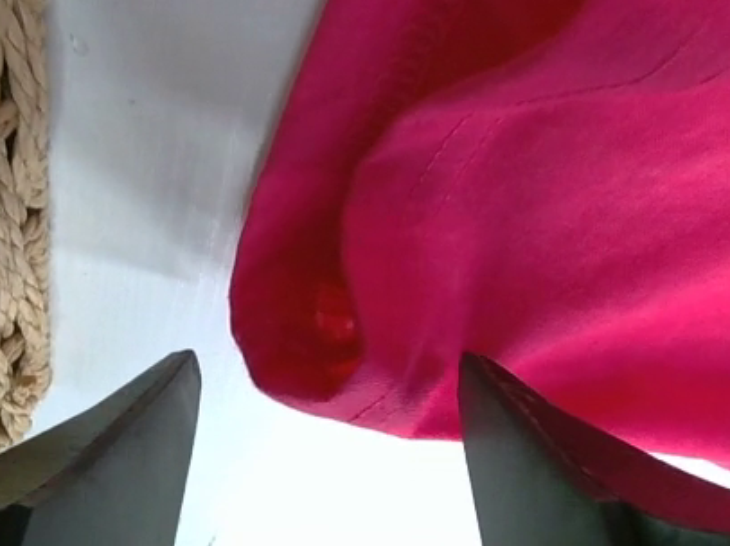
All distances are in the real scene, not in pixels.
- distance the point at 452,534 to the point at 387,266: 12 cm
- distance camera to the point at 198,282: 17 cm
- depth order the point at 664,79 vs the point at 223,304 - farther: the point at 223,304
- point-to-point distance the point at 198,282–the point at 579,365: 9 cm
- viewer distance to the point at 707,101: 12 cm
